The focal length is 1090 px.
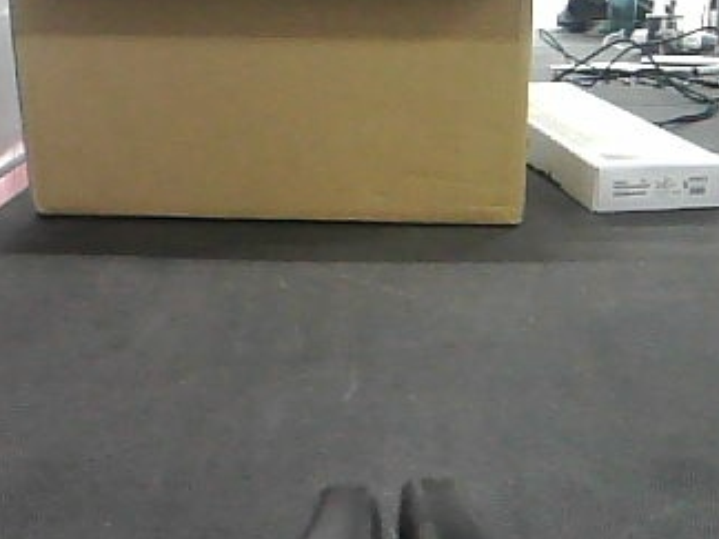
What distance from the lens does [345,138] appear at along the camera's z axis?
978 millimetres

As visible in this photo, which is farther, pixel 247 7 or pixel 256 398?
pixel 247 7

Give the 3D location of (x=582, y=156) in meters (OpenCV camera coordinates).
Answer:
(0.222, -0.112, 1.084)

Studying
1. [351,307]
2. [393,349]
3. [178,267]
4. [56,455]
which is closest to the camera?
[56,455]

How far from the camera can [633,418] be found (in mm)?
600

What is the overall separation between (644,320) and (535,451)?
0.230m

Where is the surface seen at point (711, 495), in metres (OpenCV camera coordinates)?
(0.168, 0.108, 0.517)

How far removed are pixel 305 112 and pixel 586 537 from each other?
572mm

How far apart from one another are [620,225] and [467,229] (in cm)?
14.2

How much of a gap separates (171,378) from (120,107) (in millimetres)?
394

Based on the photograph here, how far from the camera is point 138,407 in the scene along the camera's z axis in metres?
0.622

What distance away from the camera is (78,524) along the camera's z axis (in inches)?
19.60

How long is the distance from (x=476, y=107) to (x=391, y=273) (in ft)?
0.634

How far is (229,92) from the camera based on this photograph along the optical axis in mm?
971

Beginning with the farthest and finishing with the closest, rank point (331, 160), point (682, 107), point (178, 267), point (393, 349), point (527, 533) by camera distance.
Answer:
1. point (682, 107)
2. point (331, 160)
3. point (178, 267)
4. point (393, 349)
5. point (527, 533)

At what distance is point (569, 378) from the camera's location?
0.658 metres

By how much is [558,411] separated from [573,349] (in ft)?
0.331

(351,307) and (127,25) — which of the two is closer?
(351,307)

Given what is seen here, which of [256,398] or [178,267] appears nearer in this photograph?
[256,398]

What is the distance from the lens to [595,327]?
0.742 m

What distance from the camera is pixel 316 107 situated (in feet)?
3.184

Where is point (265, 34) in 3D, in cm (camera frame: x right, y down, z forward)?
(-8.0, -20.3, 95.1)

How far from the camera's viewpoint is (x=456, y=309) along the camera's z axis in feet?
2.558
